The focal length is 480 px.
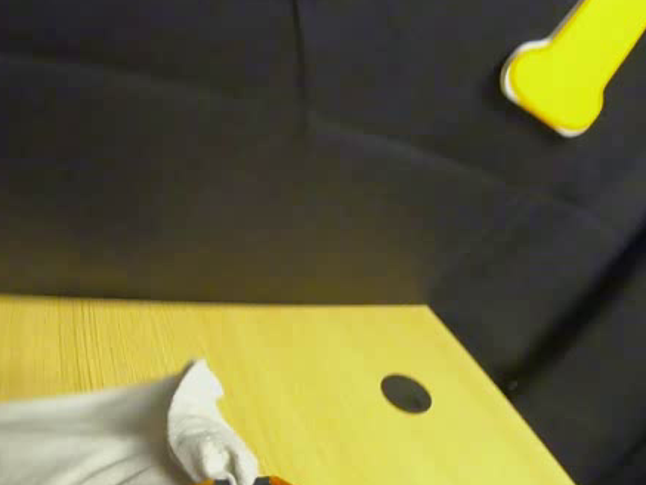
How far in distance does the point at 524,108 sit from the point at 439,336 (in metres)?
0.341

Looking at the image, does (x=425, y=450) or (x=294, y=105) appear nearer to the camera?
(x=294, y=105)

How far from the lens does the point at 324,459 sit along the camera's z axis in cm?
33.9

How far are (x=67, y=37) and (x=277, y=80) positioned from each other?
0.418 ft

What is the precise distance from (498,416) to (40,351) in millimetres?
478

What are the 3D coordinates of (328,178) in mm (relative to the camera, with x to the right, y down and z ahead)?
(5, -55, 355)

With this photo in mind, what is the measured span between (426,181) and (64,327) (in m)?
0.334

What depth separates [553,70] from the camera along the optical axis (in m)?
0.352

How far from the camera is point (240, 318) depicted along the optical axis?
1.475 feet

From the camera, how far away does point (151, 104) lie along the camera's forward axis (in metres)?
0.253

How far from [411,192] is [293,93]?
161 mm

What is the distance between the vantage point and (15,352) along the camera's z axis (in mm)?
289

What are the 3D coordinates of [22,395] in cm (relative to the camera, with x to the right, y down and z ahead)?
(-20.4, 12.0, 26.2)

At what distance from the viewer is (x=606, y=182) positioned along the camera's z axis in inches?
20.21

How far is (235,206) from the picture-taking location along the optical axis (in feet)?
1.117

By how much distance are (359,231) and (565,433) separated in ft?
1.909

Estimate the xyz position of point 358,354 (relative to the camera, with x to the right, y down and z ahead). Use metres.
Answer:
(0.039, 0.131, 0.479)

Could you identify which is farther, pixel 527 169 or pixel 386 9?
pixel 527 169

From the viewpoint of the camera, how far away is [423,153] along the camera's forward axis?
1.217 feet

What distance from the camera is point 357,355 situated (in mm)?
475
